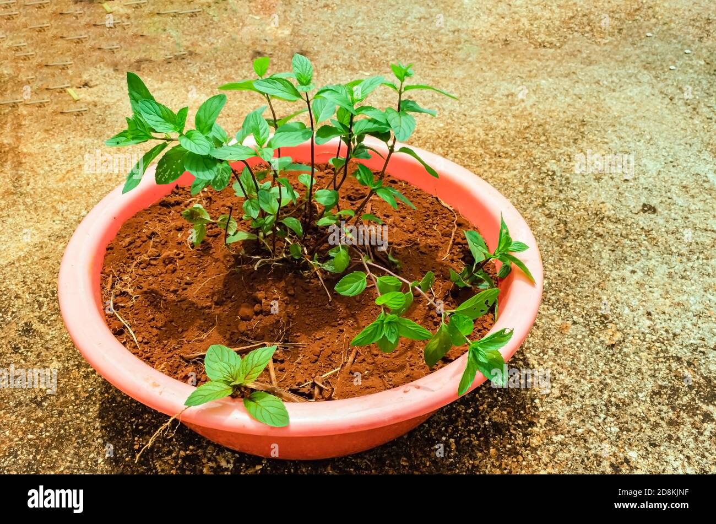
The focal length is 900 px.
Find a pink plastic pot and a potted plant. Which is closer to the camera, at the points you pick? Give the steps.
Pink plastic pot: at (320, 416), depth ≈ 68.4 cm
Potted plant: at (307, 244), depth ≈ 82.1 cm
Comparison: 68.4 < 82.1
Answer: pink plastic pot
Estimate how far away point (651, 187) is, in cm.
109.9
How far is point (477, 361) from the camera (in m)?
0.682
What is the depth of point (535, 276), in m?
0.762
